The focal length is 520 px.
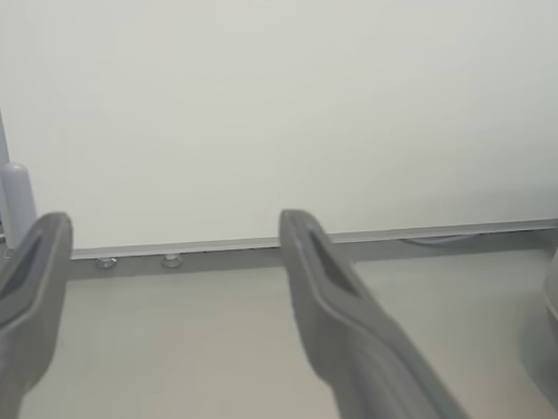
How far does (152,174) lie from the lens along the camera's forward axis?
793mm

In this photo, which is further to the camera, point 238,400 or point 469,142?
point 469,142

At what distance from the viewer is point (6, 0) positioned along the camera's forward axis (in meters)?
0.606

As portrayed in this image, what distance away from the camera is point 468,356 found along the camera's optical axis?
0.832m

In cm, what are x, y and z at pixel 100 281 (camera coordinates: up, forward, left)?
(-13.0, 89.5, 31.5)

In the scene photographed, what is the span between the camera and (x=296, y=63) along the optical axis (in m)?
0.753

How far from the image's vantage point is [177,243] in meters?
0.874

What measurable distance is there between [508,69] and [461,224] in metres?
0.283

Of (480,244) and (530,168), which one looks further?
(480,244)

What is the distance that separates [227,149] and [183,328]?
0.292 meters

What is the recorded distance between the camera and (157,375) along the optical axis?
73.7 centimetres

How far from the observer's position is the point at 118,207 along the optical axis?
2.652 ft

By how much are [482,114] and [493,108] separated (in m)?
0.018

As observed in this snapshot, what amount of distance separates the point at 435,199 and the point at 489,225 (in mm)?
136

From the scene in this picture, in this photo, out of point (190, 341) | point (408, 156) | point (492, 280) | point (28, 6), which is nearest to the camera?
point (28, 6)

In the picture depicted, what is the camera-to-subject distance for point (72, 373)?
2.369ft

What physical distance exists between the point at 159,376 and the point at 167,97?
403mm

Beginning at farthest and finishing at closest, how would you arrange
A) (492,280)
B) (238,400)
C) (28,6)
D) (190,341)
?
(492,280), (190,341), (238,400), (28,6)

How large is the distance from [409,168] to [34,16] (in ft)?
2.042

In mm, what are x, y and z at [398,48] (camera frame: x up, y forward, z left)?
(233, 781, -171)

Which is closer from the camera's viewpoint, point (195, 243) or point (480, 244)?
point (195, 243)

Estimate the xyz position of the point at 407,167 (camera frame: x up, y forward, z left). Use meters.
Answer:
(0.069, 0.901, -0.207)

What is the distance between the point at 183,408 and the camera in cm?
69.7
